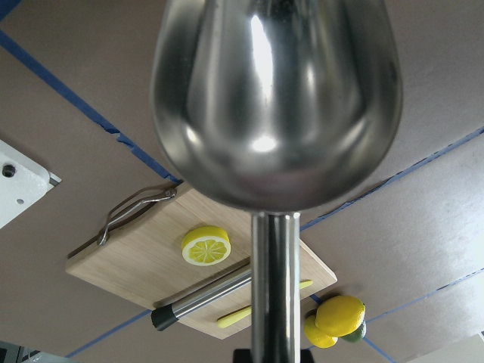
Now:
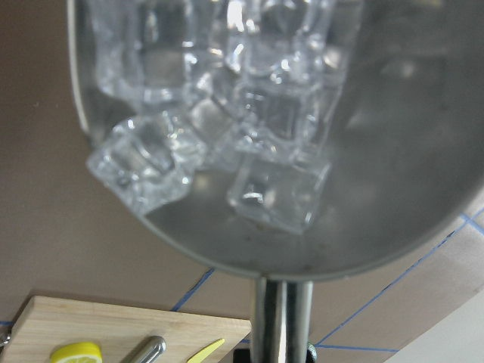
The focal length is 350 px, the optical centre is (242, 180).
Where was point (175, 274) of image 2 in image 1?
hidden
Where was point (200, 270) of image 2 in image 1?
[345, 197]
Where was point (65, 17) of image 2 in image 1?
out of view
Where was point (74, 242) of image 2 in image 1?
hidden
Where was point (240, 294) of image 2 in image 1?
[350, 240]
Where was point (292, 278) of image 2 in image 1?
on the gripper
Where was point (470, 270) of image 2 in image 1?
out of view
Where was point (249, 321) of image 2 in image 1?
[334, 273]
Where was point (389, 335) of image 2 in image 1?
[404, 343]
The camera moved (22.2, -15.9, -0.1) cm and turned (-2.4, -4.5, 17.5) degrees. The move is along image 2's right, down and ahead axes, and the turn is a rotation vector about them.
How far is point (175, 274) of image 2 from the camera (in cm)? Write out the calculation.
Match in image 1: hidden, so can't triangulate
Depth by eye ≈ 43.6 cm
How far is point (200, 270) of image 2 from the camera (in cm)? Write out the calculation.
Match in image 1: (345, 197)
Lens distortion: small
Corrected for the turn = (345, 197) rotated by (2.4, 4.5, -17.5) degrees = (373, 146)
Shift in x = 373 − 200 = 173 px
Pixels from centre = 373 − 242 = 131 px
Depth = (focal length × move right − pixels from centre × move ahead) / shift = (350 × 22.2 − 131 × (-0.1)) / 173 = (7770 − (-13.1)) / 173 = 7783.1 / 173 = 45.0 cm
